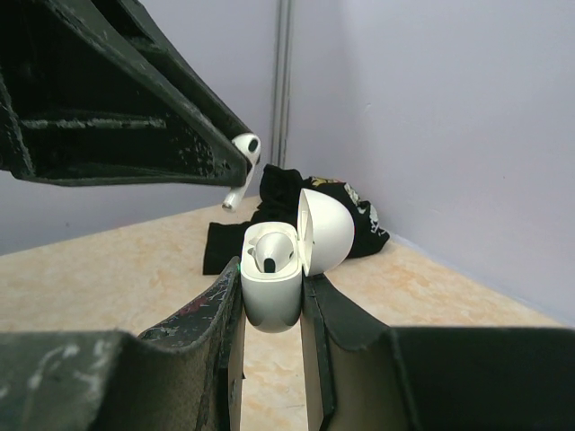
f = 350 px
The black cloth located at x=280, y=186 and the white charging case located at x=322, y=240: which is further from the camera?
black cloth
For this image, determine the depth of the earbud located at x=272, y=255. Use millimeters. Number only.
115
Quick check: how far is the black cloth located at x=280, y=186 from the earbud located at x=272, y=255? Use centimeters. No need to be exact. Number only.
70
